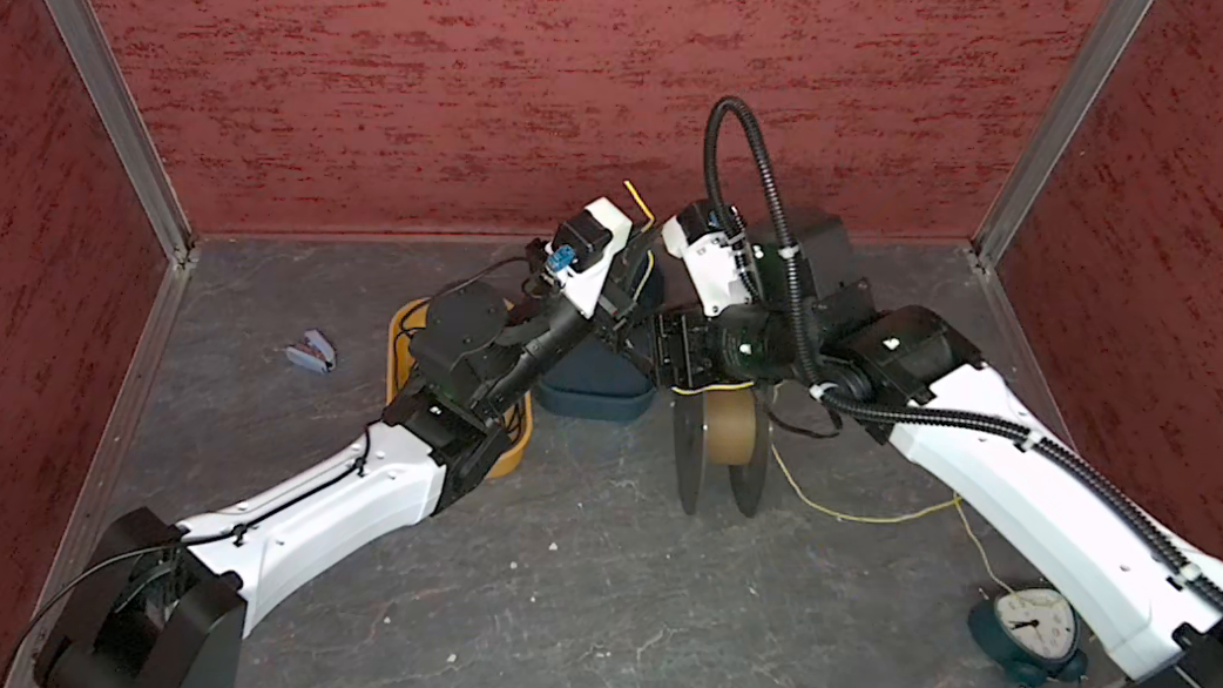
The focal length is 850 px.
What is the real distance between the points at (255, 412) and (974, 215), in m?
1.03
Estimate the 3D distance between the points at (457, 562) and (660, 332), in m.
0.41
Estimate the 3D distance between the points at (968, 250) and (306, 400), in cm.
96.7
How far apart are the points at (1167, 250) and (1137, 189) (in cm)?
9.1
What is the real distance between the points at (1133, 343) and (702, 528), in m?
0.54
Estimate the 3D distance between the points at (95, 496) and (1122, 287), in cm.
125.1
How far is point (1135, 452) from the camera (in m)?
0.97
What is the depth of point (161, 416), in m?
1.06
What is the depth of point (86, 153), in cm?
104.7
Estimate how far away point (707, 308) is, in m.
0.68
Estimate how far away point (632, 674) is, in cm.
85.8
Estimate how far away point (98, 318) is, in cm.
107.5
